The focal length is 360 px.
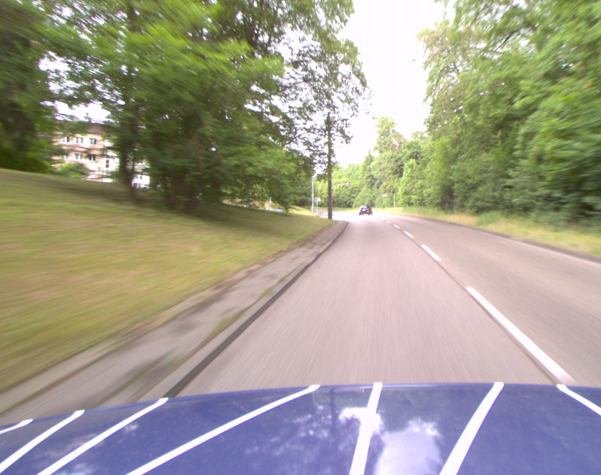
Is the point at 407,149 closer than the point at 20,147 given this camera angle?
No

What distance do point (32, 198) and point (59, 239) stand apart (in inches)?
144

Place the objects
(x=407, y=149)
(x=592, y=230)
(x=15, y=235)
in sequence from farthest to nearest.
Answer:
(x=407, y=149) → (x=592, y=230) → (x=15, y=235)

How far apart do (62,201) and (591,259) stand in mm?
14024

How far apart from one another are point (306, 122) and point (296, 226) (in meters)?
8.31

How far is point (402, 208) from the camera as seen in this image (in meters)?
43.8

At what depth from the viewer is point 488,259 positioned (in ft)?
28.8

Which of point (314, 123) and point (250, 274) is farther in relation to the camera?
point (314, 123)

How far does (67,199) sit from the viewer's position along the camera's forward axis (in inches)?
478

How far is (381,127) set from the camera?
69.7m

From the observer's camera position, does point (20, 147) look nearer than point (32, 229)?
No

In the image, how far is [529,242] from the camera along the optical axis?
10453mm

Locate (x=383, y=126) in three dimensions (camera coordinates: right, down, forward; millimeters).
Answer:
(17404, -22624, 69688)

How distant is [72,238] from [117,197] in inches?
284

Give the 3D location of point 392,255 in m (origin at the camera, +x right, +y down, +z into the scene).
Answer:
(2.89, 0.56, 10.61)

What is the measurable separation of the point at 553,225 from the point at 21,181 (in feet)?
56.9

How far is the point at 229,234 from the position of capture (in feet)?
42.8

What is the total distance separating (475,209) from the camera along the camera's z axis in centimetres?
2086

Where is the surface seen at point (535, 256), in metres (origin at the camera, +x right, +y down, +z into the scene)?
(6.47, 0.56, 8.73)

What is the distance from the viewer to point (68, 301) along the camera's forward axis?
18.8 feet

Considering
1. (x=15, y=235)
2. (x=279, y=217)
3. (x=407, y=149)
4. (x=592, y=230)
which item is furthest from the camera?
(x=407, y=149)

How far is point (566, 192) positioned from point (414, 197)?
974 inches

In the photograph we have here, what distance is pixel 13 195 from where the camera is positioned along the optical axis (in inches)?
426
